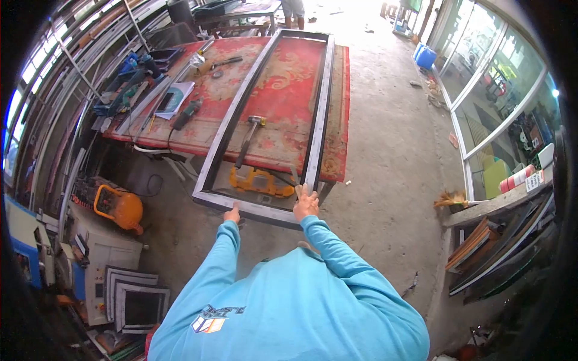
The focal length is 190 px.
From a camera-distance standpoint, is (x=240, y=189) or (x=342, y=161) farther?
(x=240, y=189)

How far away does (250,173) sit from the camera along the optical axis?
1.307 m

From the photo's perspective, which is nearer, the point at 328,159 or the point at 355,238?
the point at 328,159

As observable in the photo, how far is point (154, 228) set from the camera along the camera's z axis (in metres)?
1.329

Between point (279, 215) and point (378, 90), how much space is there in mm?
2143

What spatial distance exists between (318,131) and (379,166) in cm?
105.9

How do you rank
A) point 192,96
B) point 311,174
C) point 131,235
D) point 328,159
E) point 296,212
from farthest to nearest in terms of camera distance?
point 131,235 → point 192,96 → point 328,159 → point 311,174 → point 296,212

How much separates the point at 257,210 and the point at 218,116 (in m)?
0.580

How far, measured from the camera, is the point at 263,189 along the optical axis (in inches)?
52.07

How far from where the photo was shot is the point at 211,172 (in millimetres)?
767

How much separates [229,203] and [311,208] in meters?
0.318

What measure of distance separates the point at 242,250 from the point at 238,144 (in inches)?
33.78

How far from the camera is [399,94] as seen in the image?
1.943 metres

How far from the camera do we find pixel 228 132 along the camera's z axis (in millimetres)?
849

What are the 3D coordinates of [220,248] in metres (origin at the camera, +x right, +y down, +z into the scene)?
(-0.184, 0.212, 0.469)

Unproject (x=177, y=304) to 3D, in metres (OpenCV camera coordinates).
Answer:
(-0.205, 0.248, 0.235)

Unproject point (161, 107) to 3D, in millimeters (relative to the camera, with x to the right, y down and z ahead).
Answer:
(-834, -442, 969)

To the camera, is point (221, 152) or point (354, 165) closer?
point (221, 152)

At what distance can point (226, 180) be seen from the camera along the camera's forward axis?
1360mm

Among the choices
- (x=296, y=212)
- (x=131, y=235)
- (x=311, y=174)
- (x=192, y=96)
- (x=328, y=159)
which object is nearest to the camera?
(x=296, y=212)

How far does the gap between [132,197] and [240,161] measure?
47.67 inches

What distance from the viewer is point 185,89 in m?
1.004

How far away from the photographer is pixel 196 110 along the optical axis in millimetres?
930
